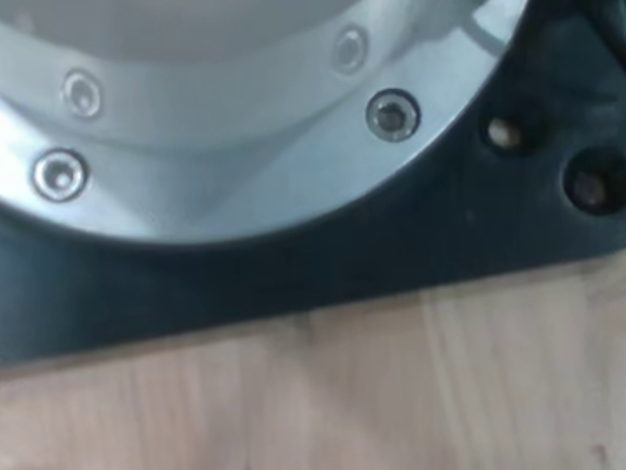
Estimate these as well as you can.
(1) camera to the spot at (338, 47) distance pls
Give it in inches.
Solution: Maybe 4.4 in.
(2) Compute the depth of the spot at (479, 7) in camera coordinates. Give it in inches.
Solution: About 5.8 in from the camera.
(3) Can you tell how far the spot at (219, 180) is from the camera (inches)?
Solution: The spot at (219, 180) sits about 6.0 in away.
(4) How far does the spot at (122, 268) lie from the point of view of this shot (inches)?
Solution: The spot at (122, 268) sits about 6.5 in away.
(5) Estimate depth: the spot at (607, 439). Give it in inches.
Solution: It's about 7.1 in away.
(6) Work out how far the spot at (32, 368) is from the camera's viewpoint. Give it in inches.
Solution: 6.9 in, roughly.
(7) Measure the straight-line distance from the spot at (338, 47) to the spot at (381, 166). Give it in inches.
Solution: About 2.1 in apart.
